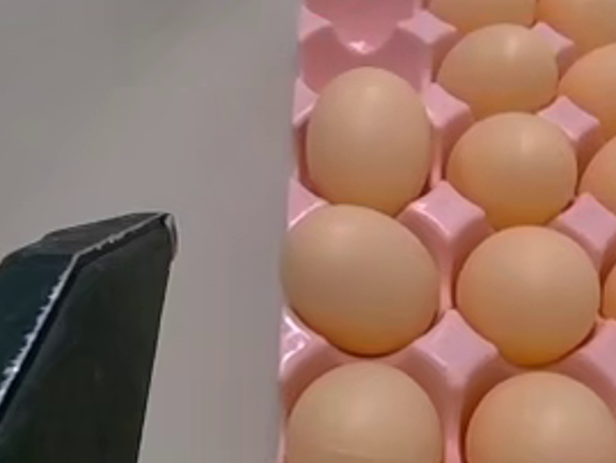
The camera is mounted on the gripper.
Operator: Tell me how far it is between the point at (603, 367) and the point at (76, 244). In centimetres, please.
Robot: Approximately 19.1cm.
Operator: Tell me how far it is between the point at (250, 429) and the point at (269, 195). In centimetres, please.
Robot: Approximately 9.0cm.
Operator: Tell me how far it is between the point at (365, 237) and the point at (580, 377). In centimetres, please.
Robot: Approximately 7.0cm.
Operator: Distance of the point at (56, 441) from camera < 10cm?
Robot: Yes.
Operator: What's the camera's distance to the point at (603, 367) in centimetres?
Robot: Approximately 24.0cm.
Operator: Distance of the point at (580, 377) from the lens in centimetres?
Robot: Approximately 24.3cm.
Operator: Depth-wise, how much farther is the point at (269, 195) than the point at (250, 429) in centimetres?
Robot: Approximately 5.8cm.
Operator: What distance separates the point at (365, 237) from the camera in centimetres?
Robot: Approximately 24.7cm.
